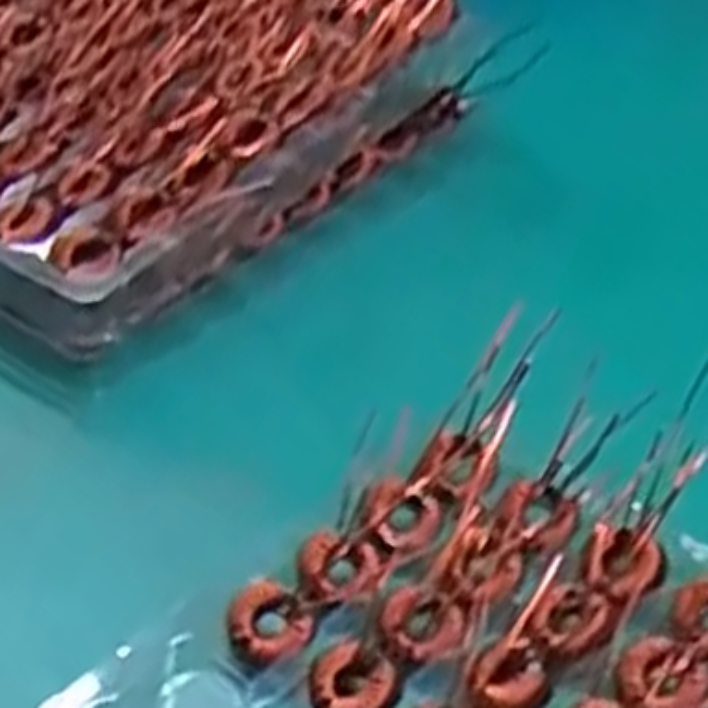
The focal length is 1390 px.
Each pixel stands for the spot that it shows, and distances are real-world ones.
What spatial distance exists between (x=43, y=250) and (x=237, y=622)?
0.606 ft

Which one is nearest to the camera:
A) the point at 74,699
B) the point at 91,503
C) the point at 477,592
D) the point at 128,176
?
the point at 74,699

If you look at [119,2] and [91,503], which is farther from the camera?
[119,2]

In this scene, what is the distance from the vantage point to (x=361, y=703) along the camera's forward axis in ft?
1.367

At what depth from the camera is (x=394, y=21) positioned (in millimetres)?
661

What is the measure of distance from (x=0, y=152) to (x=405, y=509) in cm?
24.1

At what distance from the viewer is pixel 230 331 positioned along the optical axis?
57.3 centimetres

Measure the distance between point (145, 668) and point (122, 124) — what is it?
26.9cm

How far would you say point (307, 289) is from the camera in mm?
600

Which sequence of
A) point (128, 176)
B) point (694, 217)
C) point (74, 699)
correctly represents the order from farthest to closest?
1. point (694, 217)
2. point (128, 176)
3. point (74, 699)

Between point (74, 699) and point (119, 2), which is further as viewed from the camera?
point (119, 2)

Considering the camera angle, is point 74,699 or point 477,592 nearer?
point 74,699

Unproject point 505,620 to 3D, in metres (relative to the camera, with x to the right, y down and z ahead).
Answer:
(0.048, 0.084, 0.441)

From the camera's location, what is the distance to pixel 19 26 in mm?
657

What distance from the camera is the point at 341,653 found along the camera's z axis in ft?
1.416

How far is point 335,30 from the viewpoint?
654 mm

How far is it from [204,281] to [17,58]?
0.148m

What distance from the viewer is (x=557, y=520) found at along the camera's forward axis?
1.580 feet

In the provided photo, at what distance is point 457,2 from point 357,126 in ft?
0.291

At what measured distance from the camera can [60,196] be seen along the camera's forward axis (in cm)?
56.6

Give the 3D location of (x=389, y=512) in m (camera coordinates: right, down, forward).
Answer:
(0.012, 0.054, 0.475)

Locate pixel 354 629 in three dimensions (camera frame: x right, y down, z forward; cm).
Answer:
(0.0, 8.7, 43.8)

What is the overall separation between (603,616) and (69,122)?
31.2 centimetres
